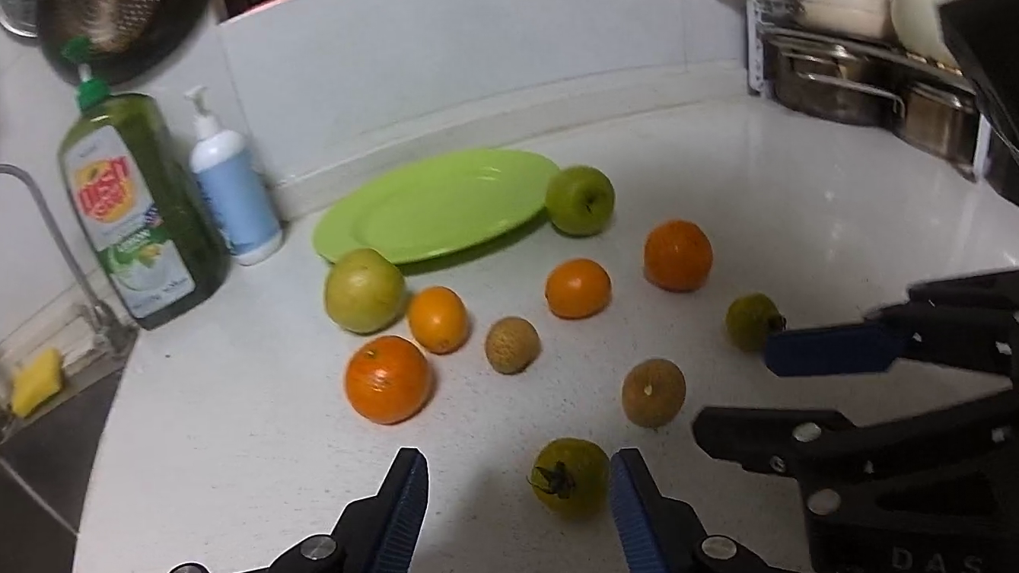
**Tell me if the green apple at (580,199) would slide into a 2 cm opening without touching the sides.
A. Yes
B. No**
B. No

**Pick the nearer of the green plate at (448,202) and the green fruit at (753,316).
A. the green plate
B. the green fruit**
B. the green fruit

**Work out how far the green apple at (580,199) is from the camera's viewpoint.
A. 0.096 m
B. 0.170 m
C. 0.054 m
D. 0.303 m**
D. 0.303 m

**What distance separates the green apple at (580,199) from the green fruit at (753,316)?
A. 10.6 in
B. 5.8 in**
B. 5.8 in

